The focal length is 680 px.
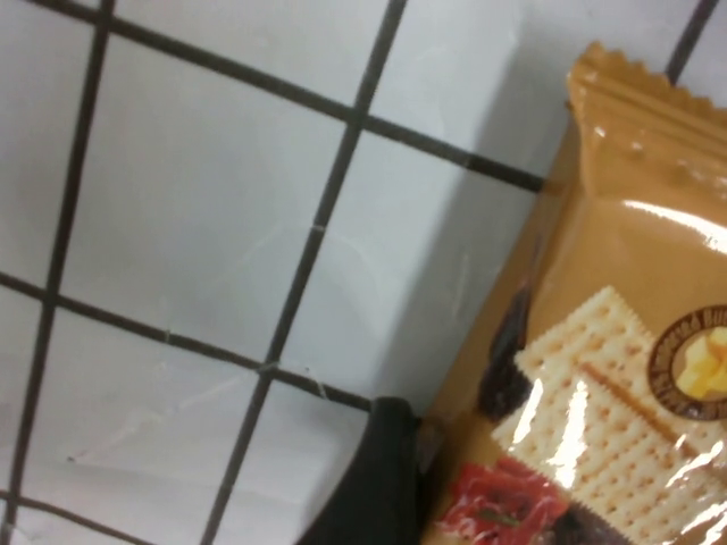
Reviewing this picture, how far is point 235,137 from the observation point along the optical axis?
11.1 centimetres

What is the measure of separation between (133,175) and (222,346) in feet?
0.112

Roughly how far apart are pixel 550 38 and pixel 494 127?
15 millimetres

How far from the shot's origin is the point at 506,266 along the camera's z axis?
0.371 feet

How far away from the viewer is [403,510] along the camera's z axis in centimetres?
7.6

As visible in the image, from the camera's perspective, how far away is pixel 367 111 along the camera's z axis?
107mm

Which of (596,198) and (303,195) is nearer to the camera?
(596,198)

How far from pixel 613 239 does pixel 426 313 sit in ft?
0.135

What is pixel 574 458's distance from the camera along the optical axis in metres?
0.092

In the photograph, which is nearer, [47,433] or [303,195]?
[303,195]

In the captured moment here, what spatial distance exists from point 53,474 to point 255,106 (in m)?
0.087

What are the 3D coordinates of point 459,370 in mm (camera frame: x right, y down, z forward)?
(17, 15, 116)

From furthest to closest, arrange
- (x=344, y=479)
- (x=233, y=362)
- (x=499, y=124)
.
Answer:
(x=233, y=362)
(x=499, y=124)
(x=344, y=479)

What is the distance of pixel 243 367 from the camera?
0.127 meters

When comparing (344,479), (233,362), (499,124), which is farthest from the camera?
(233,362)

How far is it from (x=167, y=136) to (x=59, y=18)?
23 millimetres

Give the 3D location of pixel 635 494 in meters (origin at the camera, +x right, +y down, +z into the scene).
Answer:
(0.037, 0.029, 0.094)

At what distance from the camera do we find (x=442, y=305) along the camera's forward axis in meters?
0.119

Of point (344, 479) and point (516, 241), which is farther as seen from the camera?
point (516, 241)

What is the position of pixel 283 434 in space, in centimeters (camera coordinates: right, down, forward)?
(-1.5, 2.9, 13.2)

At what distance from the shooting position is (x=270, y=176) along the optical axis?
113mm

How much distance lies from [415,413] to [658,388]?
0.048 meters

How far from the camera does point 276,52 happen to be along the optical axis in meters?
0.105
